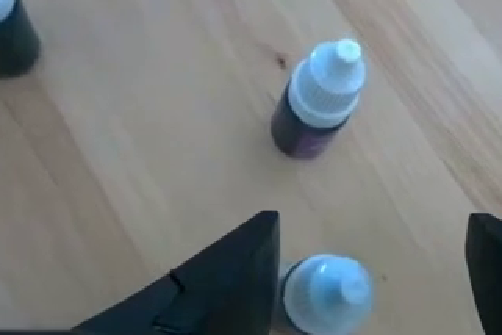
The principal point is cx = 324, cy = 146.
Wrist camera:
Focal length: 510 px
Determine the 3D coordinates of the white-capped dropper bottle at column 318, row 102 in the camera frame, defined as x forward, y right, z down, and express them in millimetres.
(123, -2, -10)

